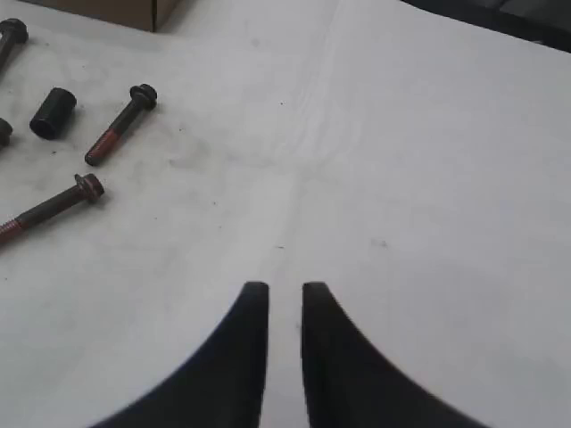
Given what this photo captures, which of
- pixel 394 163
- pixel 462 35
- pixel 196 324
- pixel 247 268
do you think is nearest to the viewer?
pixel 196 324

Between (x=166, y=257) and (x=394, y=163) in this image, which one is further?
(x=394, y=163)

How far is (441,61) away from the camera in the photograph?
0.45 meters

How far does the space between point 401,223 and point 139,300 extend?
17.6 centimetres

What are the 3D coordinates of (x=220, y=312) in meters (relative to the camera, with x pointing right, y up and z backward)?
(-0.036, -0.065, -0.241)

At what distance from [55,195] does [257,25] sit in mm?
259

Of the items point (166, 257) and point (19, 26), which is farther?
point (19, 26)

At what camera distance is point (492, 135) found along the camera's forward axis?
0.38 metres

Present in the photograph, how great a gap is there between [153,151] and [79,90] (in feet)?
0.26

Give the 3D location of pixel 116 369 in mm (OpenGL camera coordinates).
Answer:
(-82, -85, -214)

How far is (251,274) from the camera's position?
25.9 cm

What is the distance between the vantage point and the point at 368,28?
46.0 centimetres

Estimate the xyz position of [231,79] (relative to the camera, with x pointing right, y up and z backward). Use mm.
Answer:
(-46, 96, -368)

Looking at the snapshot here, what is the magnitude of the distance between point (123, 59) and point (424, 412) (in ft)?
1.18

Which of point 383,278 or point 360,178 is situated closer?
point 383,278

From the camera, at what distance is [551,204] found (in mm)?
342

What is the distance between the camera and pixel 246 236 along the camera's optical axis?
0.902 feet

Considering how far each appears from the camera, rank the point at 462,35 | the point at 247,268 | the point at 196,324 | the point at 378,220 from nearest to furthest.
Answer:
1. the point at 196,324
2. the point at 247,268
3. the point at 378,220
4. the point at 462,35

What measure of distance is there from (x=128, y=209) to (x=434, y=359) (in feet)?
0.65

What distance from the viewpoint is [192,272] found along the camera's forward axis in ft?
0.83

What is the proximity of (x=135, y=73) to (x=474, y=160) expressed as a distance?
0.925ft

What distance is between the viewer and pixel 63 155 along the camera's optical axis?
28.8 centimetres

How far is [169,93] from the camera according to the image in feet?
1.13
